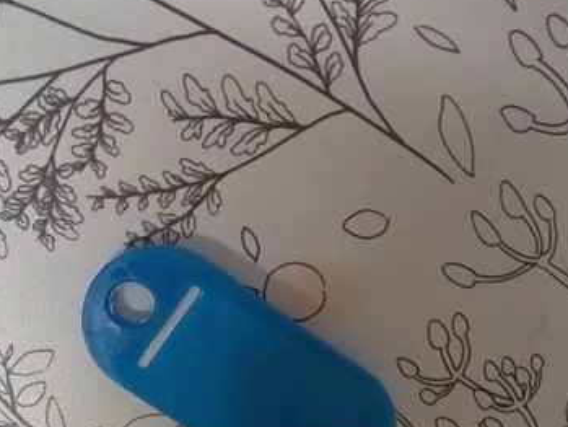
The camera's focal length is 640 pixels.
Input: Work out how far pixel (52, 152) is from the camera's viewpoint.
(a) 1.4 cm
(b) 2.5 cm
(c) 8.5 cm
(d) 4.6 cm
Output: c
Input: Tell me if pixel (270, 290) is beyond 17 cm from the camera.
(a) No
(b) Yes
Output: a
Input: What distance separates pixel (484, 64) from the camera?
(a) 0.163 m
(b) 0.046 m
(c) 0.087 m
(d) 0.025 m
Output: c
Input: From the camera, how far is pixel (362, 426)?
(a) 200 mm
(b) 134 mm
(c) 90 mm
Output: c
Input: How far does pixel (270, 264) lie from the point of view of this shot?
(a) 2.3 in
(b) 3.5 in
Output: b
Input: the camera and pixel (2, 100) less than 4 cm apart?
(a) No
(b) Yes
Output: a
